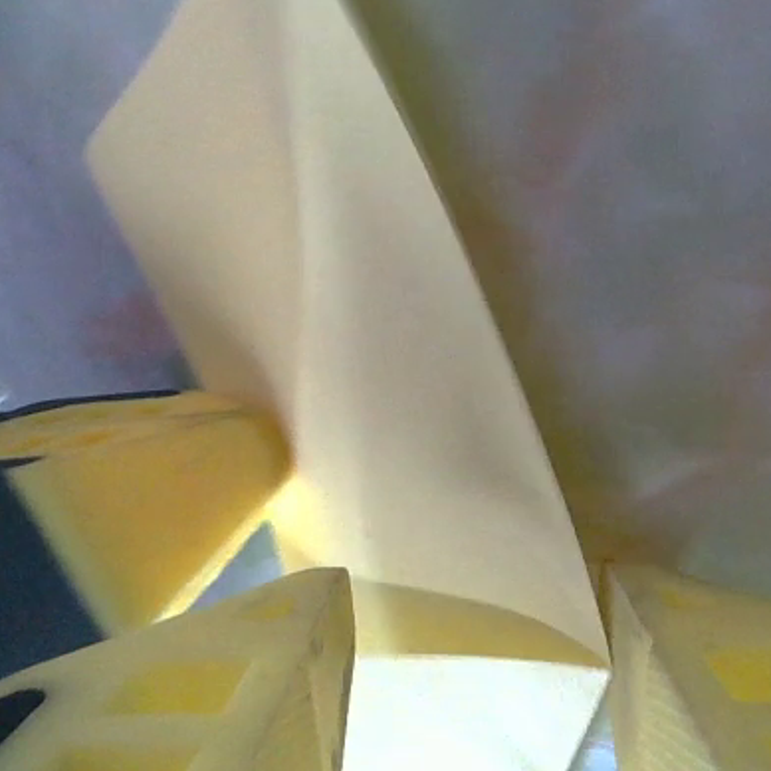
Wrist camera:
> How do I get my jaws over to the sheet at (357, 357)? Need all three directions. In mm, please.
18 mm to the left, 14 mm up, 34 mm forward
